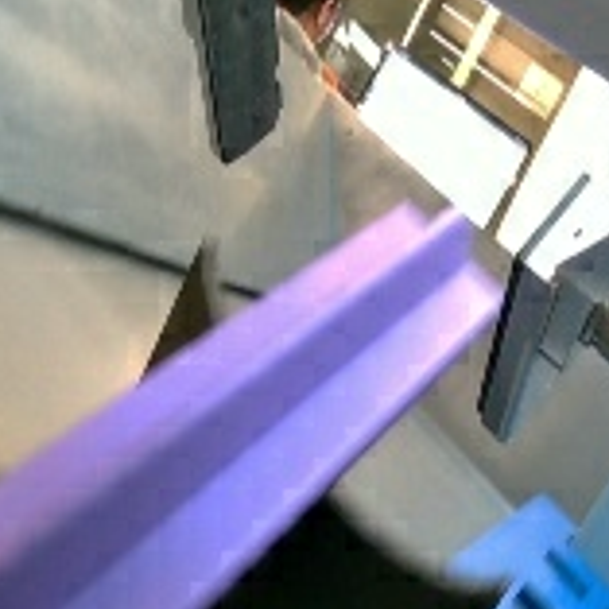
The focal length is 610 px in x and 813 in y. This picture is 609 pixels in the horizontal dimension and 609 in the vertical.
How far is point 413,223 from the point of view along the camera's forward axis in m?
0.194

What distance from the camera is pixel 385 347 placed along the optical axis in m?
0.163

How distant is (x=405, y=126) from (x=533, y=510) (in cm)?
166.5

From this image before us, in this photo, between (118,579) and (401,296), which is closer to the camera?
(118,579)

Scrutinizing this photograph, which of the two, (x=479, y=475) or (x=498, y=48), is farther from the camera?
(x=498, y=48)

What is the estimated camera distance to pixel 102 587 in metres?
0.113

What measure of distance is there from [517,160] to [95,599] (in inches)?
71.77

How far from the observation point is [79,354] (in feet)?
0.872

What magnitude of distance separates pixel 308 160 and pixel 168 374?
491 mm

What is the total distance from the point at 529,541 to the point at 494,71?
2942mm

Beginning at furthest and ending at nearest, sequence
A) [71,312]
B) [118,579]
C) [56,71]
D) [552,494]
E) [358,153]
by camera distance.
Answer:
[358,153] → [552,494] → [56,71] → [71,312] → [118,579]

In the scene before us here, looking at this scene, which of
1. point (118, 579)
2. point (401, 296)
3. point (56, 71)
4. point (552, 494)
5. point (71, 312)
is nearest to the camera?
point (118, 579)

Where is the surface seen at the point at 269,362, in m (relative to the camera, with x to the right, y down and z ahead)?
(-0.008, 0.010, 0.137)

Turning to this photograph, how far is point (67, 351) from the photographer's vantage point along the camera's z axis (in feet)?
0.860

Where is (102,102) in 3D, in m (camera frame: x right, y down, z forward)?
(-0.123, -0.092, 0.384)

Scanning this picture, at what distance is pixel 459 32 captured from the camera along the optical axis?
3147 mm

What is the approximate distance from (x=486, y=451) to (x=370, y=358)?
17.03 inches

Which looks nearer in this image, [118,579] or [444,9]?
[118,579]

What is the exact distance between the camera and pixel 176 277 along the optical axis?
0.417 m

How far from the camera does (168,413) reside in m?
0.134

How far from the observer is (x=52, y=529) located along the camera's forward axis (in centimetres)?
10.5

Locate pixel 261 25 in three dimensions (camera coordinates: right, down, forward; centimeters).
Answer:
(-1.0, -5.1, 15.3)

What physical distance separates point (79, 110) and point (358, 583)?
0.290m
